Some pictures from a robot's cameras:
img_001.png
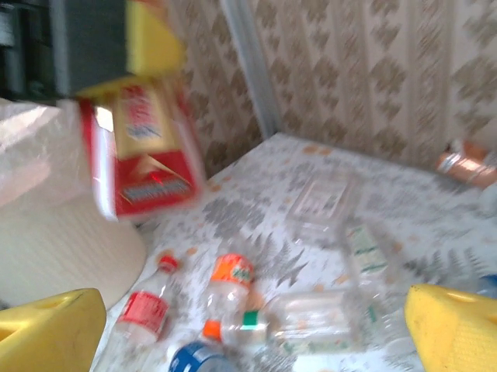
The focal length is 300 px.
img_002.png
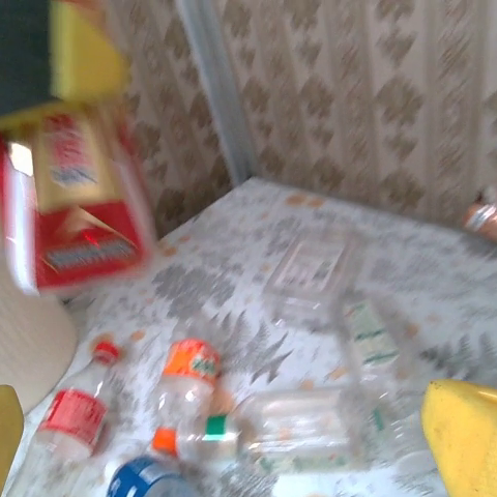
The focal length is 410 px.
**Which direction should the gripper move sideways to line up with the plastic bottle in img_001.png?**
left

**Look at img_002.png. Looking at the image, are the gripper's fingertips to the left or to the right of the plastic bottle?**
right

